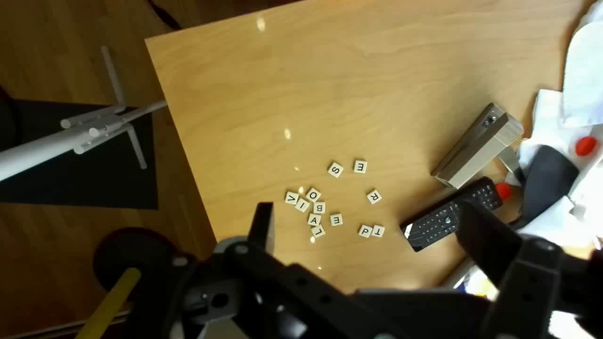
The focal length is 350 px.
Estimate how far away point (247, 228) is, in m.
0.572
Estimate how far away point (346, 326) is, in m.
0.073
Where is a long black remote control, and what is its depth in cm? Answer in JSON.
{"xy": [432, 224], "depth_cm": 55.2}
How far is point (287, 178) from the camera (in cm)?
54.6
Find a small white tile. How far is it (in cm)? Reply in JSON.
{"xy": [365, 231], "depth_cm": 58.0}
